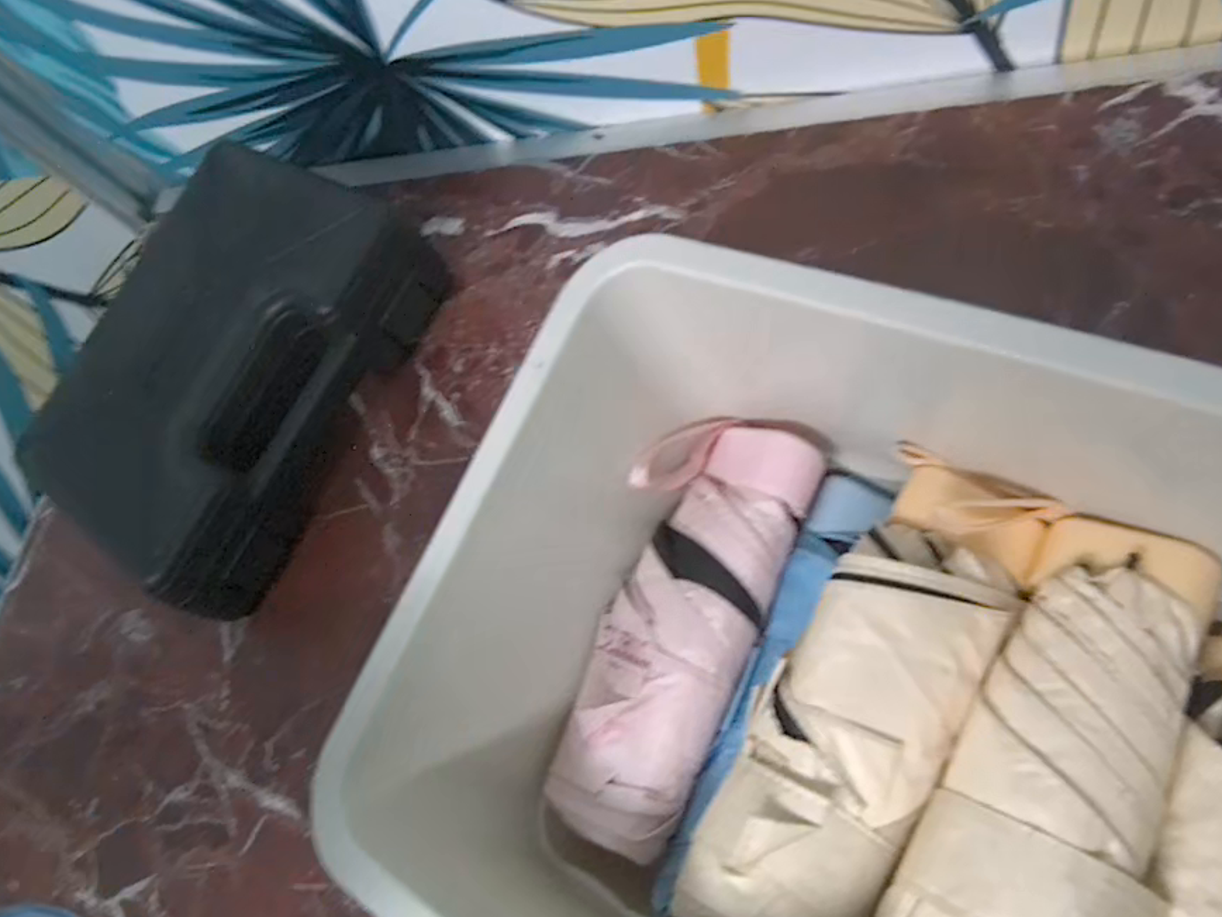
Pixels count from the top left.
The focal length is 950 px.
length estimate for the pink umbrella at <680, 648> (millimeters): 156
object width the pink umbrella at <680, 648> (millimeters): 58
